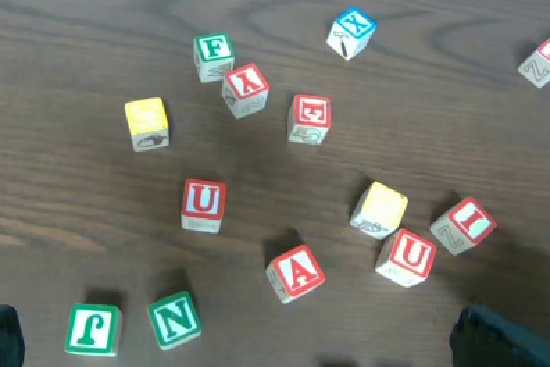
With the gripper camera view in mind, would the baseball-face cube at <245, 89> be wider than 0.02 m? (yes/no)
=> Yes
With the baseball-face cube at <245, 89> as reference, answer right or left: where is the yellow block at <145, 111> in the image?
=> Left
